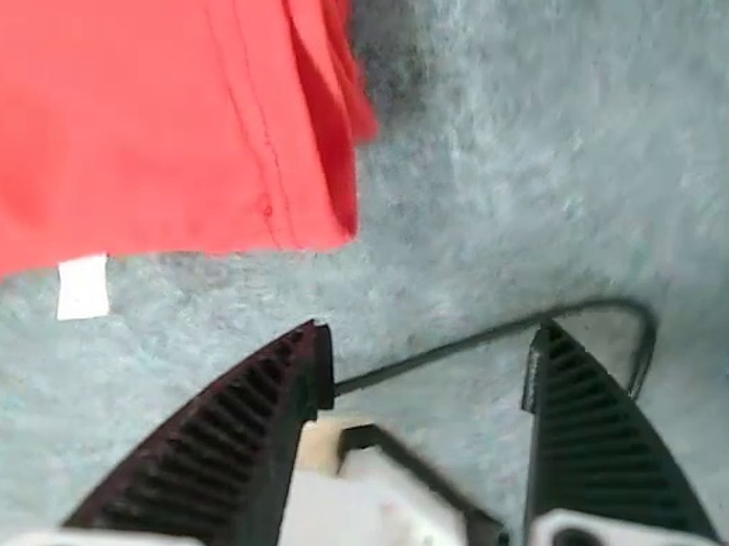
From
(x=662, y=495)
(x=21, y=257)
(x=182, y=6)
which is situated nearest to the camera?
(x=662, y=495)

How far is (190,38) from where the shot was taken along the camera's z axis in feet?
0.531

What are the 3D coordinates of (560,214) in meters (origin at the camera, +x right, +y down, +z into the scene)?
(0.056, -0.017, 0.180)

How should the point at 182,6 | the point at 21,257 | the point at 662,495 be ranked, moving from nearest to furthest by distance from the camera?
the point at 662,495, the point at 182,6, the point at 21,257

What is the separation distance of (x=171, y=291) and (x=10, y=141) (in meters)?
0.062

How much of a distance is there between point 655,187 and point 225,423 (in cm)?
13.3

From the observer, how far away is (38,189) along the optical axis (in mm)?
186

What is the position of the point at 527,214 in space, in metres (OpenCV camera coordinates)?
(0.047, -0.017, 0.181)

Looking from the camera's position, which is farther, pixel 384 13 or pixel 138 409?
pixel 138 409

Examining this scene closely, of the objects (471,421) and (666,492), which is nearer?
(666,492)

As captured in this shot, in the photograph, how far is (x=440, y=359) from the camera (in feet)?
0.675

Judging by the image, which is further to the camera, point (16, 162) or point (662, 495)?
point (16, 162)

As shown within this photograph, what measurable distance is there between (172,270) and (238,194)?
40mm

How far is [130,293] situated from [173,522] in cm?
13.4

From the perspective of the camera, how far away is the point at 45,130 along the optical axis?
179mm

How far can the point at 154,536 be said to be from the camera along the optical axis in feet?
0.265

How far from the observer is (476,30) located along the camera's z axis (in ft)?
0.523

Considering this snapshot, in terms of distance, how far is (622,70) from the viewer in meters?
0.160

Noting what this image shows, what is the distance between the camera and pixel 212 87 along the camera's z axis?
0.545ft

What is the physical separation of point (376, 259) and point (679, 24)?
10.1 centimetres

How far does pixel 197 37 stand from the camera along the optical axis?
16.1cm

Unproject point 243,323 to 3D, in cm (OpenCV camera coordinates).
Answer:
(-3.9, 1.6, 20.7)

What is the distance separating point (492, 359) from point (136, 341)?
118 mm
